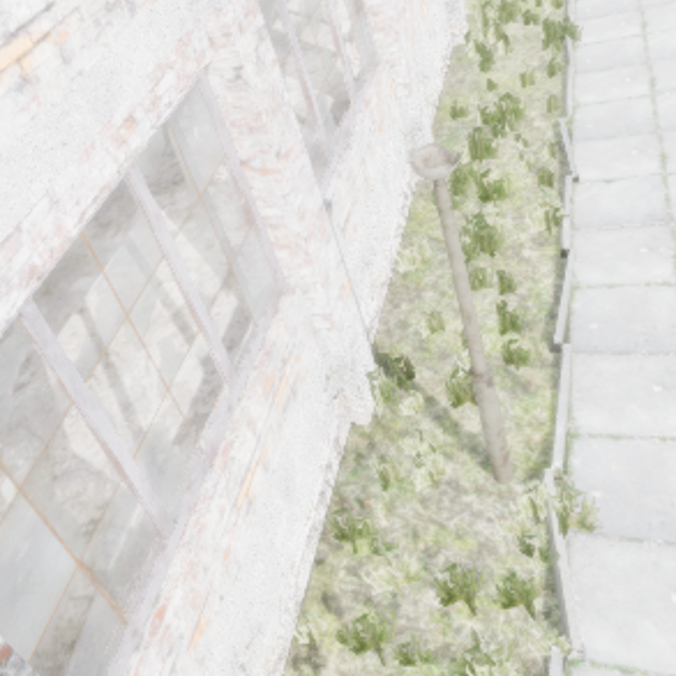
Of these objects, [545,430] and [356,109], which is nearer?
[545,430]

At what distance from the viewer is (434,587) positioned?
607 centimetres

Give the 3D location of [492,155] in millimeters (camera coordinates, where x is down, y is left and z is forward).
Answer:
(-2619, -2086, 10779)

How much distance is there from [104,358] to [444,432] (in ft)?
11.6

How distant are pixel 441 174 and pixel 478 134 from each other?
6.10 meters

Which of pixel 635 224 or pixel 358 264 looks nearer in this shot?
pixel 358 264

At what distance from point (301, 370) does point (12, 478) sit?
291 centimetres

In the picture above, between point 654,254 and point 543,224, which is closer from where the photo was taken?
point 654,254

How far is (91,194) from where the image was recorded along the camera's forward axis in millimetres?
3819

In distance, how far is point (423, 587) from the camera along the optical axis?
254 inches

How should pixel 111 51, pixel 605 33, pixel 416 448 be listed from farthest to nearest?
pixel 605 33 > pixel 416 448 > pixel 111 51

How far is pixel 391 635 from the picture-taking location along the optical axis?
6140 millimetres

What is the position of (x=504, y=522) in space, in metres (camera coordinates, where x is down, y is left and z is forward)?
(1.45, -1.26, 6.52)

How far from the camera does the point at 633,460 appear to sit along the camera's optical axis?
690cm

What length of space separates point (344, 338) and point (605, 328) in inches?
107

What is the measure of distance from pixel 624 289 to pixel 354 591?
14.0 ft

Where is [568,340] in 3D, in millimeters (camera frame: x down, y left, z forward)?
(-31, -2222, 8025)

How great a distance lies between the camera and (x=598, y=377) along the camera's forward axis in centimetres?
761

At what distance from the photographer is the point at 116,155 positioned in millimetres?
4037

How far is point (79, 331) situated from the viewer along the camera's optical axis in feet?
26.7

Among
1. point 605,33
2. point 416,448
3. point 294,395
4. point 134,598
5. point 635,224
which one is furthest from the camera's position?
point 605,33

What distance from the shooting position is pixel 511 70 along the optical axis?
12598 mm

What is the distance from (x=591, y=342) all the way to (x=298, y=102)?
5.70 metres
